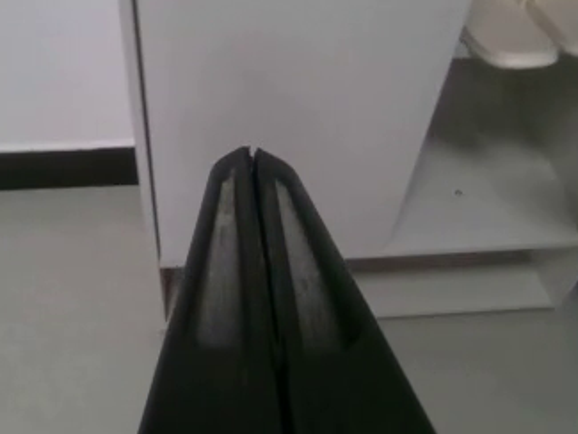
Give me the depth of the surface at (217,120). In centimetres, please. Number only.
44.0

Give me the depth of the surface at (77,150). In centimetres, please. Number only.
72.1

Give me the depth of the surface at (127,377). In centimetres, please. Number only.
62.0

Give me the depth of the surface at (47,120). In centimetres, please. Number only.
68.2

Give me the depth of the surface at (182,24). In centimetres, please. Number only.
37.4

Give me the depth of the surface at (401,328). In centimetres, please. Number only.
71.9

